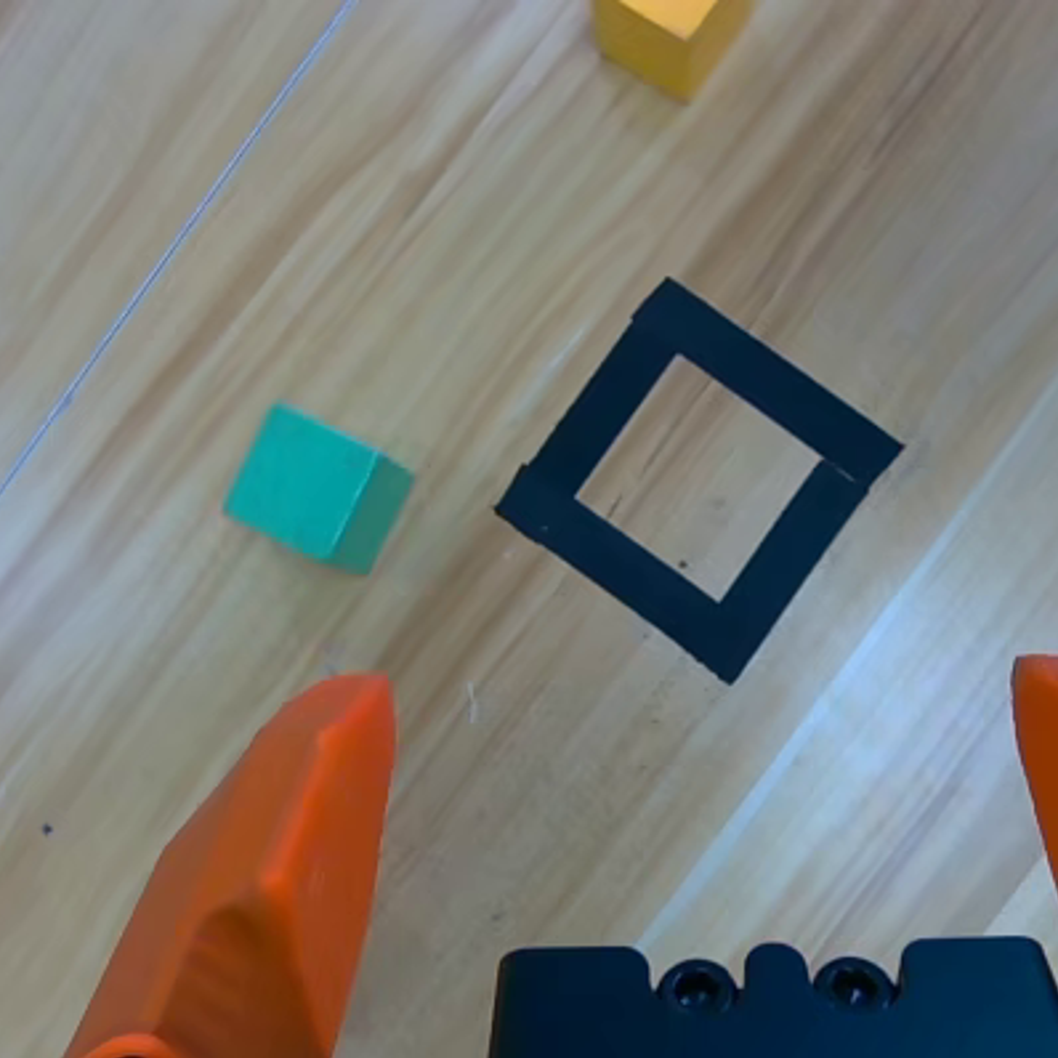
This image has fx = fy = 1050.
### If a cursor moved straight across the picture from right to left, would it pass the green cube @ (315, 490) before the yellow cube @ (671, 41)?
no

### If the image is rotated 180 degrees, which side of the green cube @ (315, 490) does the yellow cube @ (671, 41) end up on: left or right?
left

